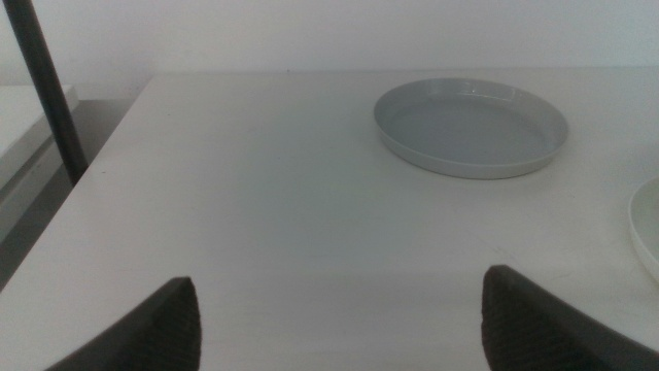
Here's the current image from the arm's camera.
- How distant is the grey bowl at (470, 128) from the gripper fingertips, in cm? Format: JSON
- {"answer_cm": 40.1}
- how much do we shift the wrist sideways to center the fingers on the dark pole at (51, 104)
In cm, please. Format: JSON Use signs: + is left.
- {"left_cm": 24.3}
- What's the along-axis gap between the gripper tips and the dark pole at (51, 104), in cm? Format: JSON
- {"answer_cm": 30.6}
